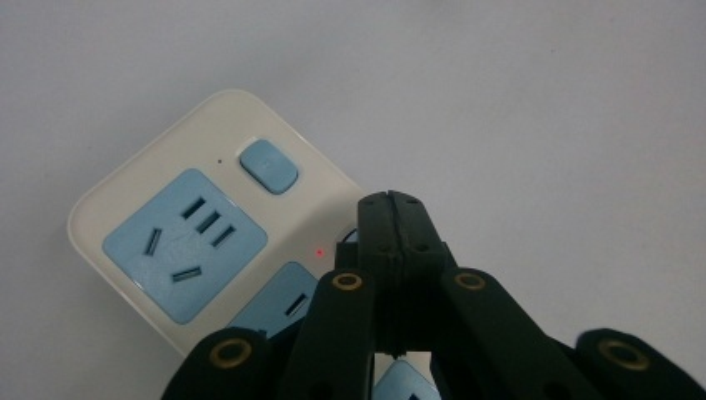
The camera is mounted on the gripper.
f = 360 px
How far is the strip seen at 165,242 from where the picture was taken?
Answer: 10.3 cm.
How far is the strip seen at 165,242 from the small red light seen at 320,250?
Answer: 4.4 cm.
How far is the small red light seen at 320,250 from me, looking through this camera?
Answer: 11.0 cm.
